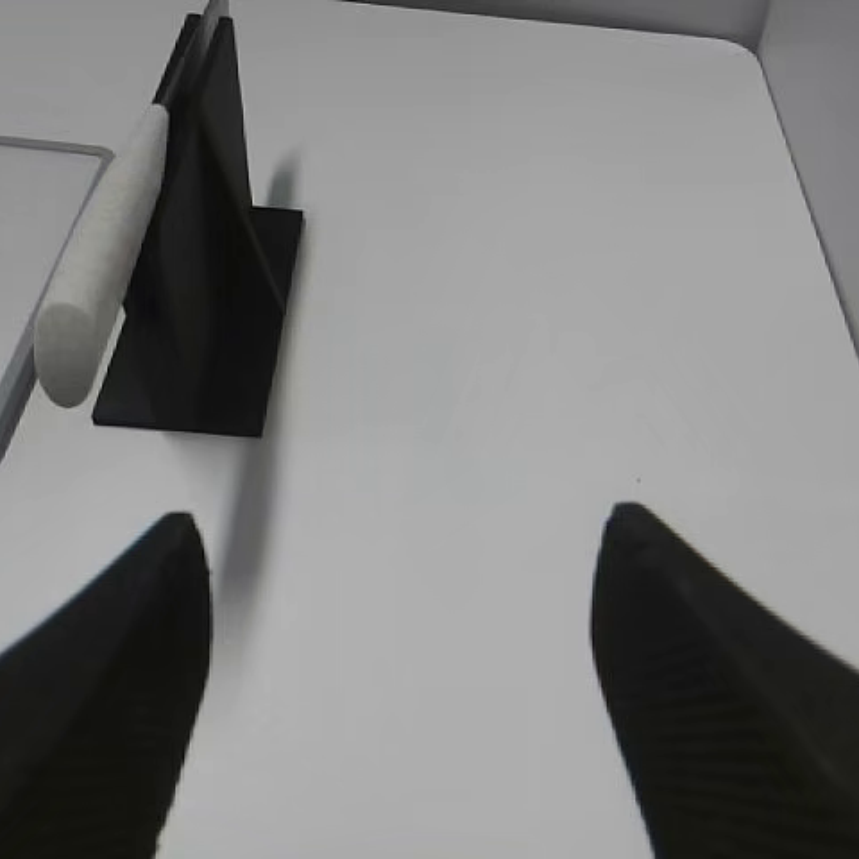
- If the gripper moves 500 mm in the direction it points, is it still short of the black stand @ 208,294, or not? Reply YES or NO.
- NO
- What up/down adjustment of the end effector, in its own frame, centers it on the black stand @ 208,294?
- Down 4.9 cm
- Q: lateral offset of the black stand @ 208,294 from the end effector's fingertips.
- Left 8.5 cm
